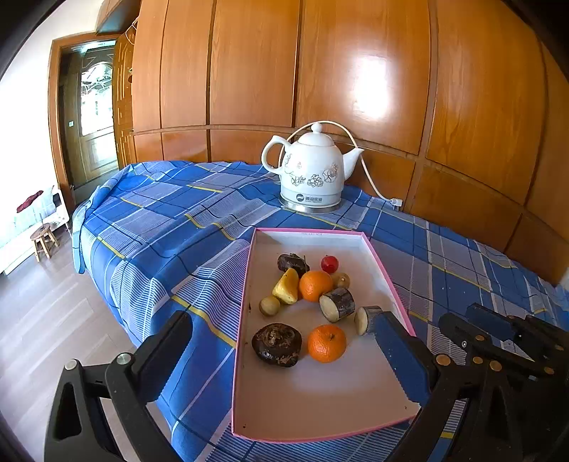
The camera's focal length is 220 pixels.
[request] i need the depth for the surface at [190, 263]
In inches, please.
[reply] 12.0 in.
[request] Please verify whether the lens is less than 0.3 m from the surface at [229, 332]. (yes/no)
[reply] Yes.
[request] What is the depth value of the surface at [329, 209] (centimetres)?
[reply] 48.0 cm.
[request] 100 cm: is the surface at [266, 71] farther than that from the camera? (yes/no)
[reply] No.
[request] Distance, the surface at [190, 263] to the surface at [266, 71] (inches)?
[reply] 24.6 in.
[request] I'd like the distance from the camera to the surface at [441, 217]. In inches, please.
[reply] 19.7 in.
